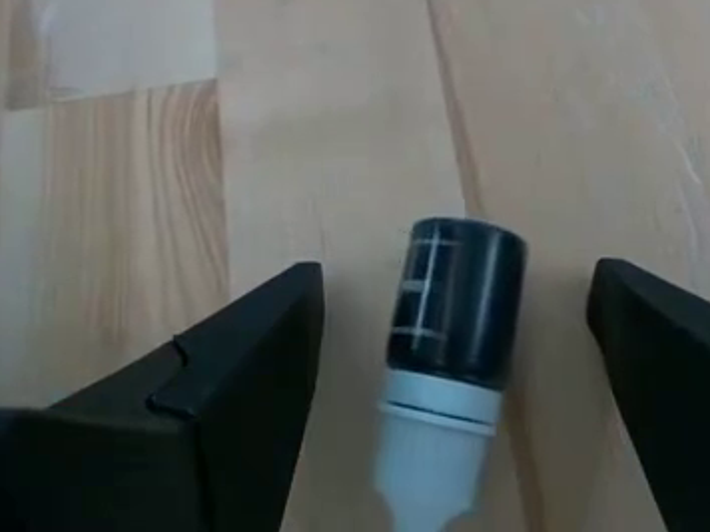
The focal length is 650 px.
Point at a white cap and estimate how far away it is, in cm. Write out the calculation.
Location: (411, 445)
Edges: (379, 447), (481, 468)
Apparent span = √((481 - 379)² + (468 - 447)²) = 104 px
Real span ≈ 1.4 cm
Depth = focal length × real span / apparent span = 650 × 1.4 / 104 = 8.7 cm
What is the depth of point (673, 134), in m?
0.10
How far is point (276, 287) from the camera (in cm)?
9.2
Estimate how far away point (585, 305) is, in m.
0.10
